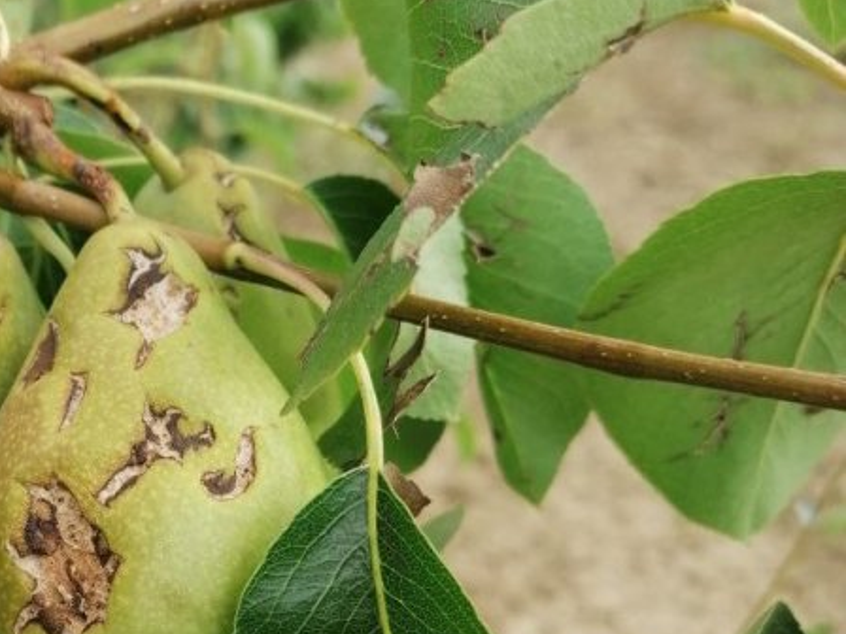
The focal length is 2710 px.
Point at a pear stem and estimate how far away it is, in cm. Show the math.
Position in the image: (95, 97)
Edge pixels: (16, 55), (186, 174)
Size in pixels = sqrt((186 - 16)^2 + (174 - 55)^2) = 208 px
Actual size ≈ 3.0 cm
Depth = focal length * actual size / size in pixels = 2710 * 3.0 / 208 = 39.1 cm
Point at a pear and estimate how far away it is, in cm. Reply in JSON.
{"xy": [129, 500], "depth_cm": 34.4}
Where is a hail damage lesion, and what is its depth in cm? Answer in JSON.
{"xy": [61, 565], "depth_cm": 34.4}
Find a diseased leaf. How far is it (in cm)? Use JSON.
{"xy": [473, 10], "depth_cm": 34.1}
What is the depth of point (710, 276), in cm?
40.0
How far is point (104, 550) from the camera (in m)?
0.344
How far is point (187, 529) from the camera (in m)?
0.344
